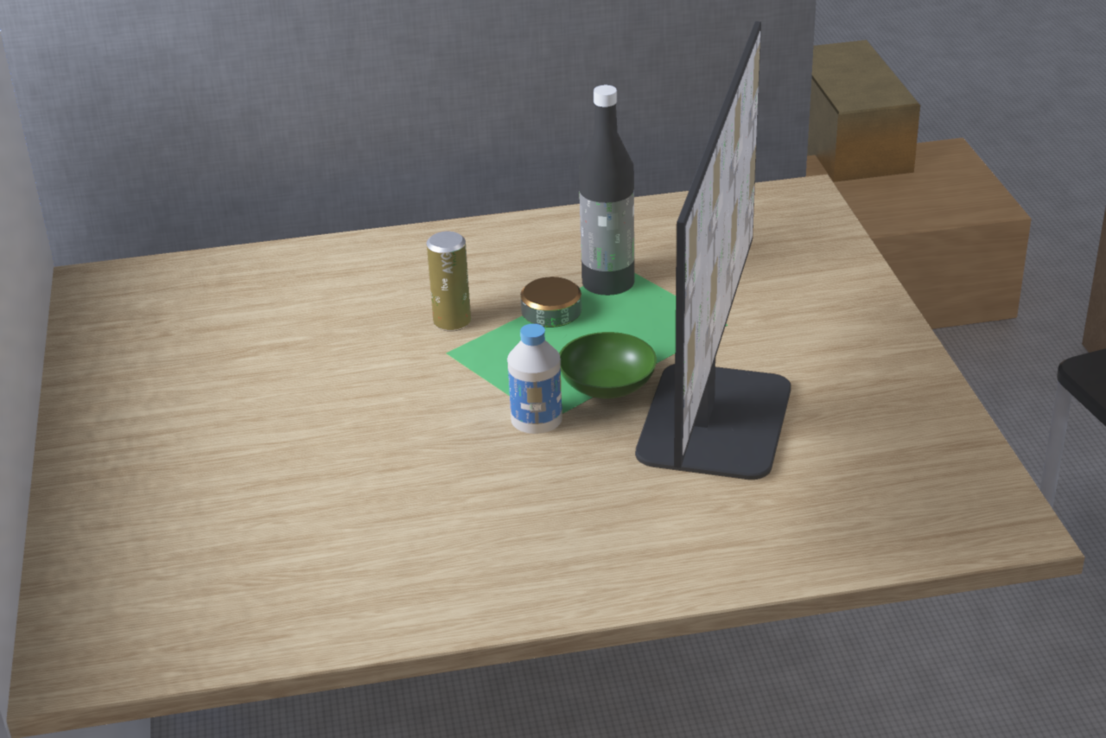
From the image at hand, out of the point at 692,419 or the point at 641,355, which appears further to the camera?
the point at 641,355

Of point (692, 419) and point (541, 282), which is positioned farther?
point (541, 282)

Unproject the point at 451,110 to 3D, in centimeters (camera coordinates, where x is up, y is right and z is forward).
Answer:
(40.4, -15.9, 268.9)

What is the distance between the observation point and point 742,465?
210.1 cm

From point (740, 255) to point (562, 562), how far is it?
494mm

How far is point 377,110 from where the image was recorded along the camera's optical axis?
266.6cm

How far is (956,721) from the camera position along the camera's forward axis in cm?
293.6

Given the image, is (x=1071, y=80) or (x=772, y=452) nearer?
(x=772, y=452)

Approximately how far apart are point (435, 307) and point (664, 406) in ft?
1.21

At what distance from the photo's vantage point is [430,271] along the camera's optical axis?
233.9cm

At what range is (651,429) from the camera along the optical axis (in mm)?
2166

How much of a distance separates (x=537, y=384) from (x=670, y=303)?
35.6cm

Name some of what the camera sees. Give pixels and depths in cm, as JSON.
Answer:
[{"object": "bottle", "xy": [607, 204], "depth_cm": 236.2}, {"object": "can", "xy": [550, 302], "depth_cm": 237.1}]

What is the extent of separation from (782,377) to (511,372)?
36.7 centimetres

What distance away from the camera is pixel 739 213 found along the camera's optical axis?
2.15 m

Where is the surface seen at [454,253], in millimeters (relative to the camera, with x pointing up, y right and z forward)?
(155, -132, 2312)

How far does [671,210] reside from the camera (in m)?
2.64

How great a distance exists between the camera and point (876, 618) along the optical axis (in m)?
3.15
